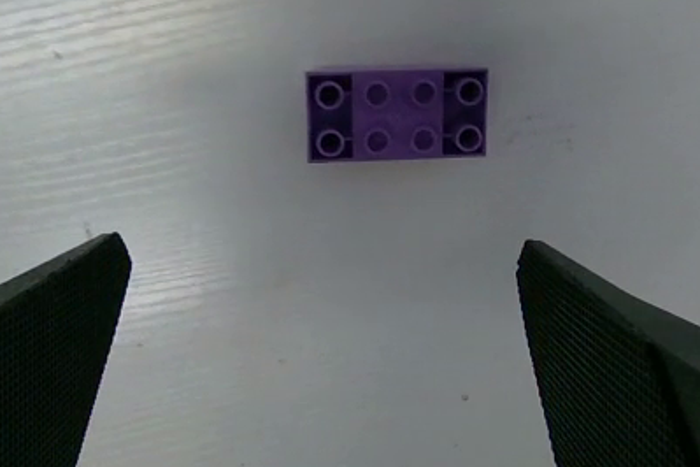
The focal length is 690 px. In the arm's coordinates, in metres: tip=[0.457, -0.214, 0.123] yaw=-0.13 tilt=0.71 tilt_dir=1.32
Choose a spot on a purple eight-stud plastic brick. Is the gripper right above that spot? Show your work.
Purple eight-stud plastic brick: at (367, 114)
Going straight down, the gripper lands at: (303, 165)
Offset right in the picture ~ 0.021 m
Offset up in the picture ~ 0.020 m
Picture right, in the arm's axes = (cos(yaw), sin(yaw)) = (cos(-0.13), sin(-0.13)) = (0.992, -0.130)
Picture up, in the arm's axes = (-sin(yaw), cos(yaw)) = (0.130, 0.992)
Move = offset right * picture right + offset up * picture up = 0.021 * (0.992, -0.130) + 0.020 * (0.130, 0.992) = (0.023, 0.017) m
Goal = tip + move = (0.457, -0.214) + (0.023, 0.017) = (0.480, -0.197) m
Distance to move = sqrt(0.023**2 + 0.017**2) = 0.029 m
Lined up (within 0.02 m)? 0.029 >= 0.02, so no
